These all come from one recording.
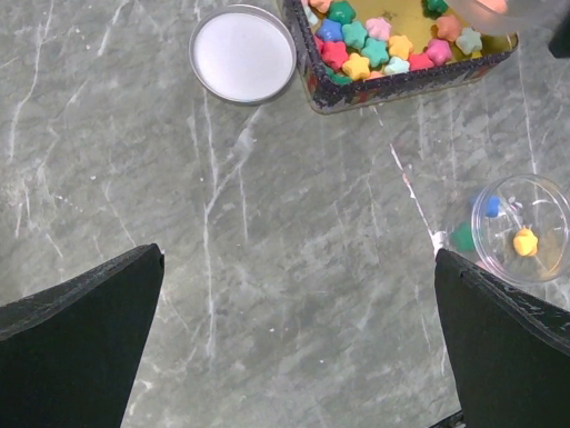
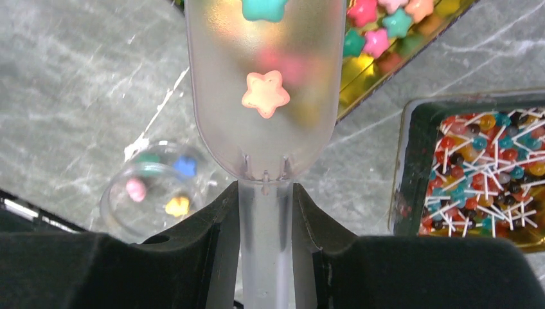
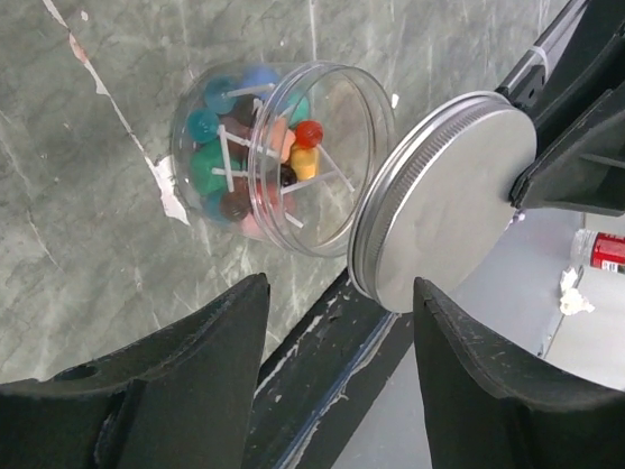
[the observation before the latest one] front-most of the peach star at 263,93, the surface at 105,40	the peach star at 263,93
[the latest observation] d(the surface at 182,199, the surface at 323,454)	8.6 in
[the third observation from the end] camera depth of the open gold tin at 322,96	14.5 in
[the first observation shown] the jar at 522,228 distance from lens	15.2 in
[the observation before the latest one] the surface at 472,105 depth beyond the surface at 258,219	4.2 in
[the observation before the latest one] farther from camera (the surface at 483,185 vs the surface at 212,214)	the surface at 483,185
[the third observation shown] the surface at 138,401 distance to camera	2.6 in
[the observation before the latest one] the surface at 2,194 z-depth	11.2 in
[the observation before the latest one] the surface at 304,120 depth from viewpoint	4.4 in
